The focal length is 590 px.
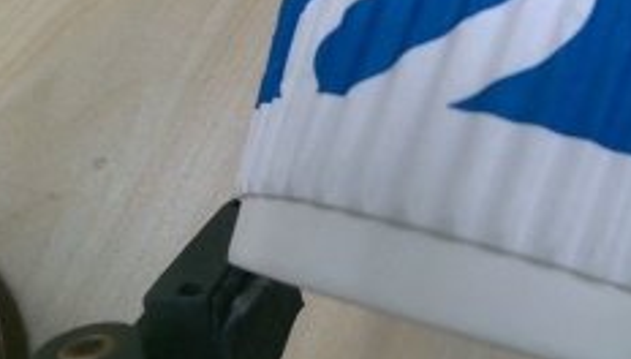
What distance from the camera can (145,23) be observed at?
0.198 m

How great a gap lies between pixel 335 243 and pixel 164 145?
13.6 centimetres

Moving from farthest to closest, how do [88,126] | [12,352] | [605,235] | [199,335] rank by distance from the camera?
[88,126]
[12,352]
[199,335]
[605,235]

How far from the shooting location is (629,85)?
0.047 meters

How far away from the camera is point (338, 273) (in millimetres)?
55

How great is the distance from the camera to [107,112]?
0.186 metres

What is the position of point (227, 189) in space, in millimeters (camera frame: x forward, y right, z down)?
(179, -25, 3)

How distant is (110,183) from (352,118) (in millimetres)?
137

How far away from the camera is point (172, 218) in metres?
0.175

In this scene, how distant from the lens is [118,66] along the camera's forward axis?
0.192m

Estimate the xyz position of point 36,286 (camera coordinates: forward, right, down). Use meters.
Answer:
(0.167, -0.071, 0.028)

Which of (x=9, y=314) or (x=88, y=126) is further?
(x=88, y=126)

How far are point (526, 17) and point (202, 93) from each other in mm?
150

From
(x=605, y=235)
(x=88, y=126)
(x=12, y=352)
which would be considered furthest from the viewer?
(x=88, y=126)

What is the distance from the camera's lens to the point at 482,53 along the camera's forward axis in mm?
51

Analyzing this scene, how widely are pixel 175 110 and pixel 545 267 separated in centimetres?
15.5

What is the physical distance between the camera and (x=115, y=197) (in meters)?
0.177

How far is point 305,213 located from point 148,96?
0.142 metres

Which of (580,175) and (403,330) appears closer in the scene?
(580,175)

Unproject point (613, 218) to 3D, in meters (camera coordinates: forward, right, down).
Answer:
(0.047, 0.026, 0.003)

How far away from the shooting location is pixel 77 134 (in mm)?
183

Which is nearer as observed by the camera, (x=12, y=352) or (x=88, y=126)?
(x=12, y=352)
